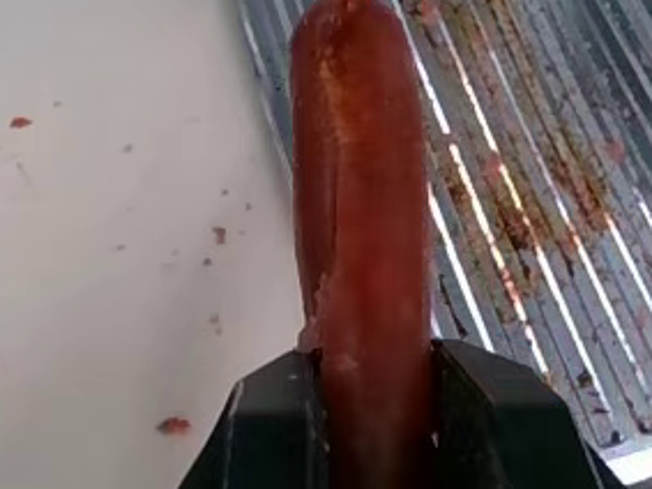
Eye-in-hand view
Q1. From the camera, how far is the sausage near (369, 439)? (in cm) Answer in JSON.
A1. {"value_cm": 8.6}

Q2. For this image, is the spot at (17, 418) less than 17 centimeters away from the camera? Answer in JSON.
A2. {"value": false}

Q3. Please determine how far apart the sausage near (369, 439) and the spot at (58, 148) are. (in cm) Answer in JSON.
A3. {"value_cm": 20.6}

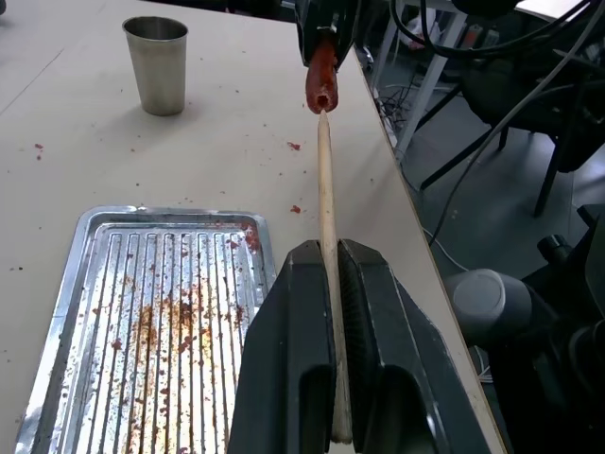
Q4. From the camera, how far is the spot at (124, 151)? (in cm) Answer in JSON.
A4. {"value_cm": 34.4}

Q5. For this image, is the steel cup near (158, 63) less than 50 centimeters away from the camera? Answer in JSON.
A5. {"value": true}

Q6. Please determine how far apart the wooden skewer near (326, 217) and the steel cup near (158, 63) are. (in cm) Answer in JSON.
A6. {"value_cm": 33.5}

